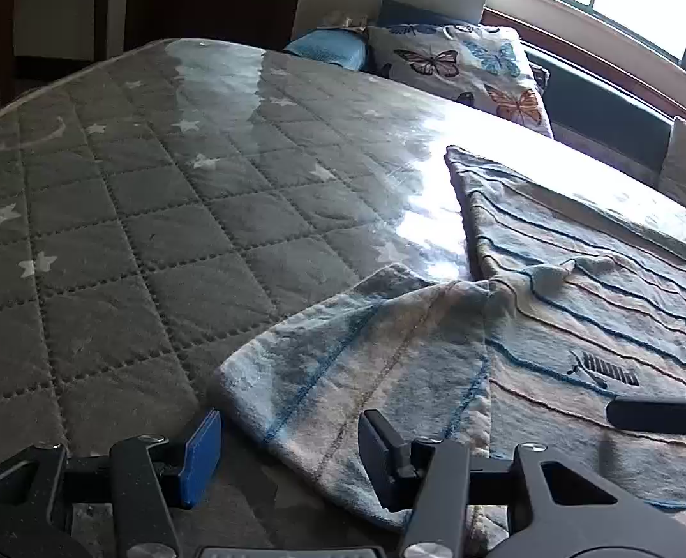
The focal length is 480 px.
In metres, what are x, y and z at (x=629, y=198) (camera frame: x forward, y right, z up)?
(0.552, 0.389, 0.111)

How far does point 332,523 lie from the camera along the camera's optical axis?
151mm

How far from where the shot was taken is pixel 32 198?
25.0 centimetres

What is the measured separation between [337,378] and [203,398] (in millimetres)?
55

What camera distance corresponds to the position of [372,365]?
0.203 metres

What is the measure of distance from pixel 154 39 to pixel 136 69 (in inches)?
81.11

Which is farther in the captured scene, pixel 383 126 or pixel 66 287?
pixel 383 126

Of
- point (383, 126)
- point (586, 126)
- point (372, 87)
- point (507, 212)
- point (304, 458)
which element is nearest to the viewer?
point (304, 458)

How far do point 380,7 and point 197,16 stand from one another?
933 millimetres

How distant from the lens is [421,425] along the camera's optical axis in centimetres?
18.6

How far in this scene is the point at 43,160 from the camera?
0.286 metres

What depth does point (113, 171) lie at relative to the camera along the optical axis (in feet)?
0.961

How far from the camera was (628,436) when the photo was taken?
207 mm

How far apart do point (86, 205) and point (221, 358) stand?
5.60 inches

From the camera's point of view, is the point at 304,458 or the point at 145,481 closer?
the point at 145,481

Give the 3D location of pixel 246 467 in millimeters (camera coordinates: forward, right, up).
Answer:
(160, -34, -68)

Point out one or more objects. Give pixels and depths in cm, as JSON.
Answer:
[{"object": "sleeve", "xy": [351, 367], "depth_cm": 19.9}, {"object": "mattress", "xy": [108, 239], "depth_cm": 23.7}, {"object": "striped shirt", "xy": [600, 329], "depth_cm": 28.5}]

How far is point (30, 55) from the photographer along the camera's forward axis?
2.046 meters
